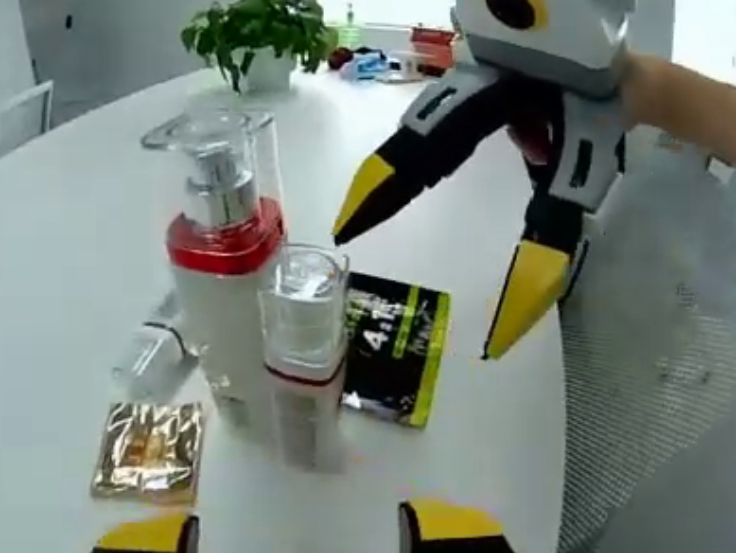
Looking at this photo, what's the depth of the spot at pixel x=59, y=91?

roughly 239.3 centimetres

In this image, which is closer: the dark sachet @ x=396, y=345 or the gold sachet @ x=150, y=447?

the gold sachet

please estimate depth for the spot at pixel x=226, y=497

roughly 17.3 centimetres

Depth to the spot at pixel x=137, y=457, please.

roughly 18.0 centimetres

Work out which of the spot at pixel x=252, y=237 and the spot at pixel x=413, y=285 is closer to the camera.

the spot at pixel x=252, y=237

